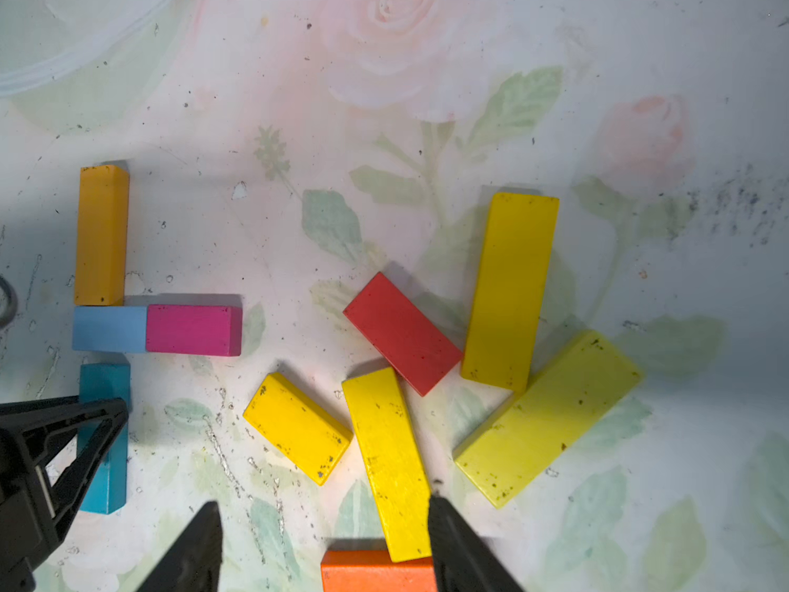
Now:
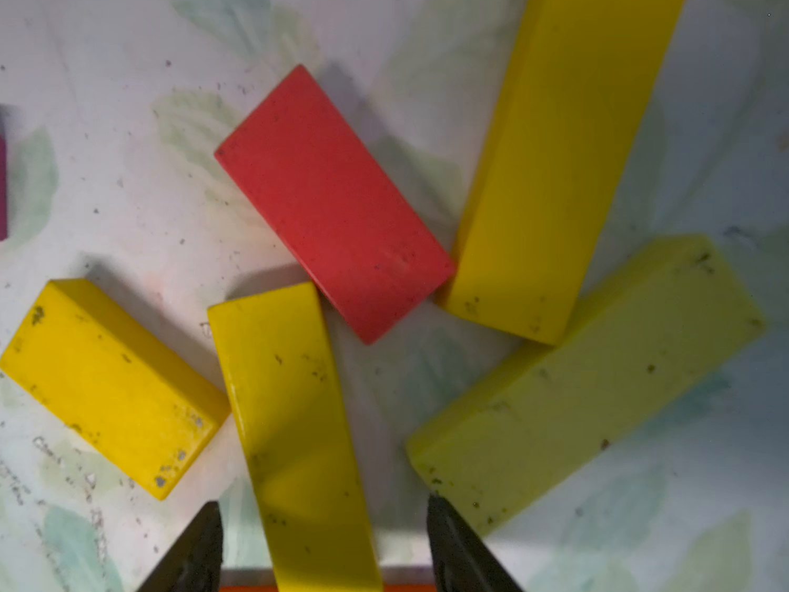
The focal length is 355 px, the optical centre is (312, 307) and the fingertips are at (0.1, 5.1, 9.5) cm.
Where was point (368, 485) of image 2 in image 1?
[431, 474]
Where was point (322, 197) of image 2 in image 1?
[393, 327]
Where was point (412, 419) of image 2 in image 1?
[454, 438]
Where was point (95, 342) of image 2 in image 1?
[289, 401]
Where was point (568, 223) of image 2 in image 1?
[517, 330]
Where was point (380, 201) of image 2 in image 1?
[421, 327]
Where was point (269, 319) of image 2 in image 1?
[372, 386]
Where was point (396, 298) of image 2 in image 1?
[434, 372]
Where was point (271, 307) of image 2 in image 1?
[372, 380]
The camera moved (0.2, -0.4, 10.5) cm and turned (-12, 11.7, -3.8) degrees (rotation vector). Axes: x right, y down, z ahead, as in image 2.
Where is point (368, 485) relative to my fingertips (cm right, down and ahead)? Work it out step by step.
Same point in image 1: (431, 474)
Lens distortion: small, but non-square pixels can throw off triangulation
Depth ≈ 11.2 cm
Right of the camera ≈ 1.8 cm
Down from the camera ≈ 5.2 cm
Offset = (right, down, depth) - fingertips = (1.8, 5.2, 11.2) - (0.1, 5.1, 9.5) = (1.7, 0.1, 1.7) cm
Between the fingers? maybe
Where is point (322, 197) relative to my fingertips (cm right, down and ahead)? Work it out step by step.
Same point in image 1: (393, 327)
Lens distortion: small, but non-square pixels can throw off triangulation
Depth ≈ 8.7 cm
Right of the camera ≈ 0.2 cm
Down from the camera ≈ -2.5 cm
Offset = (right, down, depth) - fingertips = (0.2, -2.5, 8.7) - (0.1, 5.1, 9.5) = (0.1, -7.6, -0.8) cm
Between the fingers? no
